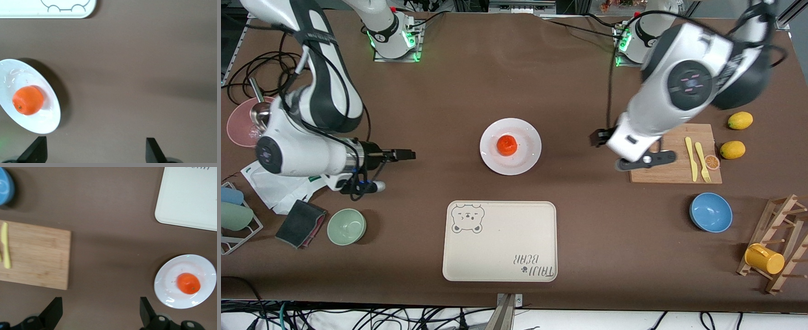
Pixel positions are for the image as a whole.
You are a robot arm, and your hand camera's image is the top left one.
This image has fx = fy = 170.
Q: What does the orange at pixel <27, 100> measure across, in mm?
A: 72 millimetres
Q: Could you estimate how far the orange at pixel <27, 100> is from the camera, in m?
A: Somewhere near 0.407 metres.
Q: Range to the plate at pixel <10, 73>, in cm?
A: I'd say 44.3 centimetres.
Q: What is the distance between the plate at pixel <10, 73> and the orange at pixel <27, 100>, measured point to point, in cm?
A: I get 9.9 centimetres.
